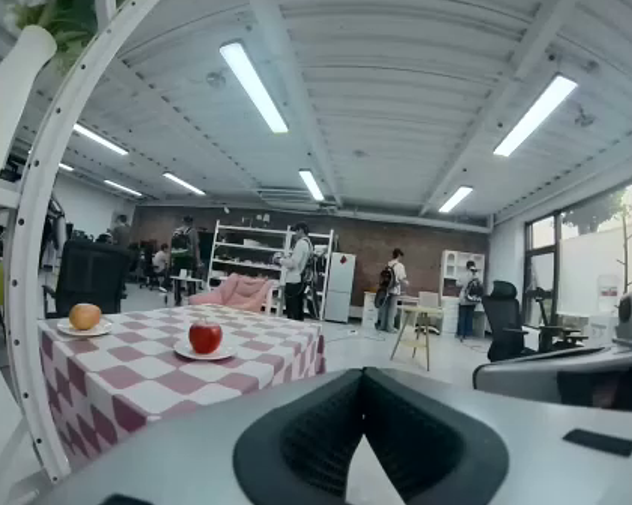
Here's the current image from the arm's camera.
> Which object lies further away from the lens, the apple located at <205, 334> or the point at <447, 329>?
the point at <447, 329>
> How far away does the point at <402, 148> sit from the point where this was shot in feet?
approximately 10 ft
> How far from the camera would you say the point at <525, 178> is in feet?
approximately 9 ft
